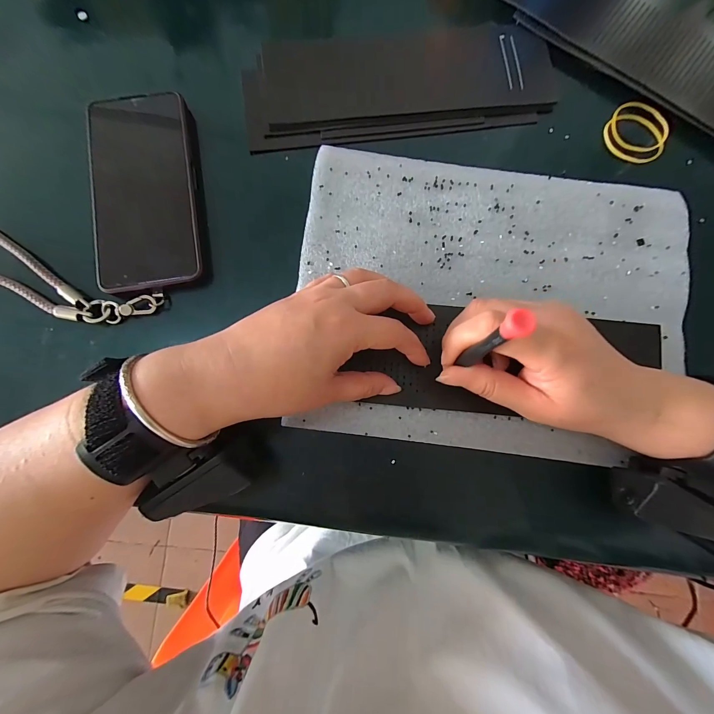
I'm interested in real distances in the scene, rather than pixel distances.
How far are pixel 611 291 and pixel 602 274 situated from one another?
0.016 metres

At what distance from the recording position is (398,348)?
0.208m

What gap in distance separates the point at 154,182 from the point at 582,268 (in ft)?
1.140

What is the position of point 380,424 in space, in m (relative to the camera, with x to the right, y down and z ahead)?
(0.018, 0.051, 0.233)

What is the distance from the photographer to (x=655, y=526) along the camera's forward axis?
0.259 meters

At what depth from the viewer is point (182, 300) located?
25.1 cm

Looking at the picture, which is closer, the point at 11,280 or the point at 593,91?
the point at 11,280

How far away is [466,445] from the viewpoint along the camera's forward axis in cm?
23.0

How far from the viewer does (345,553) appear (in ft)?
0.827

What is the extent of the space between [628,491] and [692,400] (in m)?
0.069

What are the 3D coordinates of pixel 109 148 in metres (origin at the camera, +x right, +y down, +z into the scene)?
(-0.199, -0.168, 0.248)

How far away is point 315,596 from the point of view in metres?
0.216

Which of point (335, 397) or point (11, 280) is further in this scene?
point (11, 280)

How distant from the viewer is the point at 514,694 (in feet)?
0.541

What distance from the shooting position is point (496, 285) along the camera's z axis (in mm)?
248

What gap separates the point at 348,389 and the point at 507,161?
245mm

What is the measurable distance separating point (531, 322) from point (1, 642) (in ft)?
0.987

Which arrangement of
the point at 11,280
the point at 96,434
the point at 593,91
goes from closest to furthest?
1. the point at 96,434
2. the point at 11,280
3. the point at 593,91

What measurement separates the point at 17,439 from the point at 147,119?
252 mm

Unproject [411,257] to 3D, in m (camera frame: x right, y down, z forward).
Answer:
(0.043, -0.080, 0.248)

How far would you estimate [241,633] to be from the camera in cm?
21.3

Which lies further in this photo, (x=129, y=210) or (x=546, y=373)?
(x=129, y=210)

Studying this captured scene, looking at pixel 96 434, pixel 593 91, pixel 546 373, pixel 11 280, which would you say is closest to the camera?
pixel 96 434
